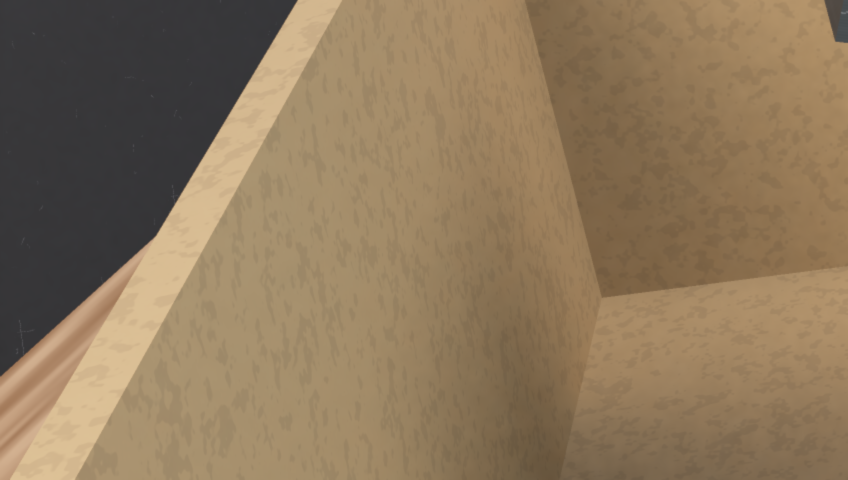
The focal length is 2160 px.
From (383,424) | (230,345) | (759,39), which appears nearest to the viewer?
(230,345)

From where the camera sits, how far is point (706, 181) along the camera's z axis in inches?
17.48

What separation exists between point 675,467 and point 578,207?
0.241 feet

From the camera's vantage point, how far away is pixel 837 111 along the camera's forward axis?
43.1 centimetres

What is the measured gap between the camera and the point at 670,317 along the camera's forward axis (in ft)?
1.470

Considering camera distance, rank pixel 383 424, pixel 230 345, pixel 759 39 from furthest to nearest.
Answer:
1. pixel 759 39
2. pixel 383 424
3. pixel 230 345

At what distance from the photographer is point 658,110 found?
43.8cm

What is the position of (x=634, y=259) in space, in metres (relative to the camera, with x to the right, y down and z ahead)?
(0.045, 0.004, 0.456)

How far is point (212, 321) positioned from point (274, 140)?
37 millimetres

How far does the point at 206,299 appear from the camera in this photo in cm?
25.6

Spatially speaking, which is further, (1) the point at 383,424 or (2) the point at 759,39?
(2) the point at 759,39

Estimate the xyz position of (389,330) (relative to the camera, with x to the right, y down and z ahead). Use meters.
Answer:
(-0.005, 0.013, 0.321)

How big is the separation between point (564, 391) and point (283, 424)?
0.499ft

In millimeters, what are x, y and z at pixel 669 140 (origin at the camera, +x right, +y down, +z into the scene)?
(50, -20, 441)

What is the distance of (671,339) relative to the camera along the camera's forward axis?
1.444 feet

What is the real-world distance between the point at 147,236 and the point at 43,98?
97 millimetres

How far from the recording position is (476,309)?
1.206 feet

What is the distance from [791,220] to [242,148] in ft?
0.629

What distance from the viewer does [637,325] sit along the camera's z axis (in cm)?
44.9

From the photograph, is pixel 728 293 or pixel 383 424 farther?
pixel 728 293

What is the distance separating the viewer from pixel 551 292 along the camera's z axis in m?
0.420

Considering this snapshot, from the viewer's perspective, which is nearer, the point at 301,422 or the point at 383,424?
the point at 301,422
